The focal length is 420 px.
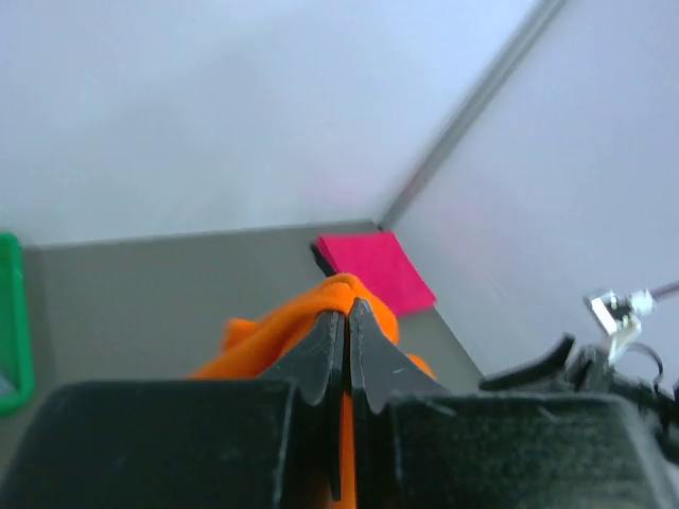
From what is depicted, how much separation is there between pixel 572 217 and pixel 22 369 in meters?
0.872

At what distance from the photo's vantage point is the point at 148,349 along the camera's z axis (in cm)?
59.1

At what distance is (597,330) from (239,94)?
0.746m

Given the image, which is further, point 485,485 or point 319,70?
point 319,70

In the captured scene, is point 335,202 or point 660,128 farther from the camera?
point 335,202

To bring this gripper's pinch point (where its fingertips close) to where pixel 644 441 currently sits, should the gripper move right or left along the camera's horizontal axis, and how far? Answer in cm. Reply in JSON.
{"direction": "right", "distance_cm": 2.2}

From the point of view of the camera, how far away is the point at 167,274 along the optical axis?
68.6 cm

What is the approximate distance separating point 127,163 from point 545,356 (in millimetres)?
609

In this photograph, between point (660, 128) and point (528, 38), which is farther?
point (528, 38)

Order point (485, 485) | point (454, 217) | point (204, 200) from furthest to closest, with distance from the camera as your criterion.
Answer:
point (454, 217) > point (204, 200) > point (485, 485)

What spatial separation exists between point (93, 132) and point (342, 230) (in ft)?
1.871

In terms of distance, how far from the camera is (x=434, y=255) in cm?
102.8

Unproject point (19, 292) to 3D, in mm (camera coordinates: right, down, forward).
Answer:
(-401, 46, 505)

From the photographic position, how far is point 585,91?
2.398ft

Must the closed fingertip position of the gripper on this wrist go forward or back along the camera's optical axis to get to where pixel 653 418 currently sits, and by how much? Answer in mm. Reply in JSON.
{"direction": "forward", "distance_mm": 220}

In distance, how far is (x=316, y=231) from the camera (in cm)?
94.0

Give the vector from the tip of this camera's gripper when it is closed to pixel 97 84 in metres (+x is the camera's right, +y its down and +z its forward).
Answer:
(-0.294, -0.221, 0.335)

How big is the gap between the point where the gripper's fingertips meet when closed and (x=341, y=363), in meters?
0.059

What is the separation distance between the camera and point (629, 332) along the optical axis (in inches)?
15.34

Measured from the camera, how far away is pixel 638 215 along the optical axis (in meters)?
0.698

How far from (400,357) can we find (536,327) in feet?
2.849

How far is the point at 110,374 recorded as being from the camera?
0.547 metres

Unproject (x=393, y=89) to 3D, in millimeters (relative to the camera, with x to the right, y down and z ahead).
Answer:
(87, -299, 746)

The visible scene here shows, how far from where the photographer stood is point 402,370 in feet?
0.275

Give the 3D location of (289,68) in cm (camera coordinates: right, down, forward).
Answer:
(-8.1, -27.2, 60.0)

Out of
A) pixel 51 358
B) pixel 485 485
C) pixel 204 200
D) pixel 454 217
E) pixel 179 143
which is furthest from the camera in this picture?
pixel 454 217

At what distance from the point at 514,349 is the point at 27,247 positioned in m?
0.915
